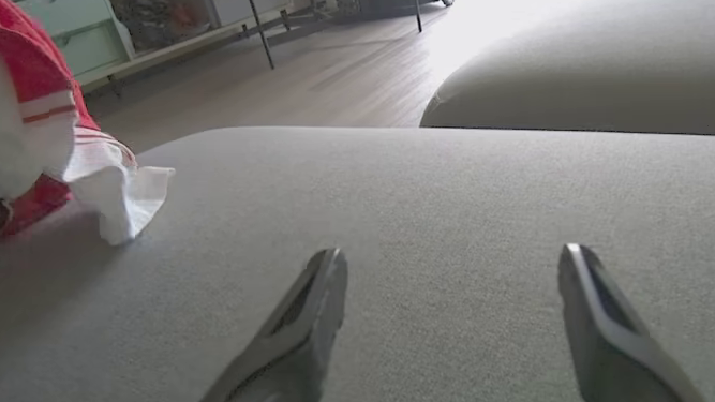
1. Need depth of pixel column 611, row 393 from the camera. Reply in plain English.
Pixel column 611, row 393 is at a depth of 76 mm.
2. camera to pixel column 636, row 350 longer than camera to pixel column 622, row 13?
no
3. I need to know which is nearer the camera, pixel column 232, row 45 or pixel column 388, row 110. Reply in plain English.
Of pixel column 232, row 45 and pixel column 388, row 110, the shallower in depth is pixel column 388, row 110.
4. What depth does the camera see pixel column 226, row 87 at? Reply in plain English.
Pixel column 226, row 87 has a depth from the camera of 2142 mm.
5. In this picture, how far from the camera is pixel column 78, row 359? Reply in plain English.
Measured from the camera, pixel column 78, row 359 is 269 mm away.
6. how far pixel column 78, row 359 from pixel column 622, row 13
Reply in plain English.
The actual distance between pixel column 78, row 359 and pixel column 622, row 13 is close to 687 mm.
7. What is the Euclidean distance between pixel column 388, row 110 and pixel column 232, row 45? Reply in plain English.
The actual distance between pixel column 388, row 110 and pixel column 232, row 45 is close to 1583 mm.
